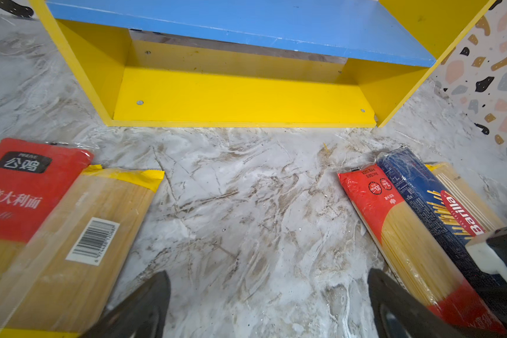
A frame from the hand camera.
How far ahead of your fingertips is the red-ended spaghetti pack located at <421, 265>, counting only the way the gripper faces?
11 cm
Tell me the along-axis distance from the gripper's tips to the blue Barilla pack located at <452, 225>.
16 cm
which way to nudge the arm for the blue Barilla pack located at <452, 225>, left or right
right
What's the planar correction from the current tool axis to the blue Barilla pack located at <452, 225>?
28 cm right, then 11 cm down
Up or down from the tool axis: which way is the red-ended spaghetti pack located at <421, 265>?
down
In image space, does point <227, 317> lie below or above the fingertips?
below
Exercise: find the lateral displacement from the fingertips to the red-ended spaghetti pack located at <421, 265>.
20 cm right
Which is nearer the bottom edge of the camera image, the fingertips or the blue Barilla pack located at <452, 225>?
the fingertips
